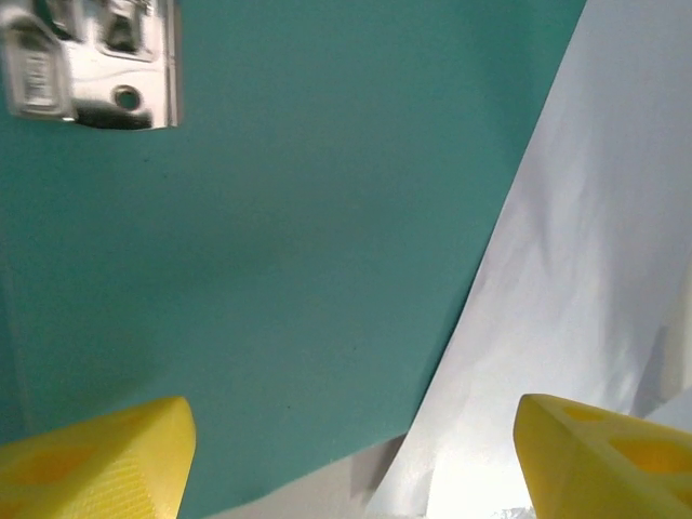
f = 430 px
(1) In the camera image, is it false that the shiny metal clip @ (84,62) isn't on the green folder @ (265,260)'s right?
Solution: No
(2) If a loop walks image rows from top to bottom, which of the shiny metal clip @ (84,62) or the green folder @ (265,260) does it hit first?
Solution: The shiny metal clip
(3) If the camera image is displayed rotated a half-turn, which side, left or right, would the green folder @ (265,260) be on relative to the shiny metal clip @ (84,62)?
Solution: Left
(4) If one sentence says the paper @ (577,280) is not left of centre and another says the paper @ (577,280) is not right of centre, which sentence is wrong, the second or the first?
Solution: The second
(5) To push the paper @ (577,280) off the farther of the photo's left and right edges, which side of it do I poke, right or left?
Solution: Right
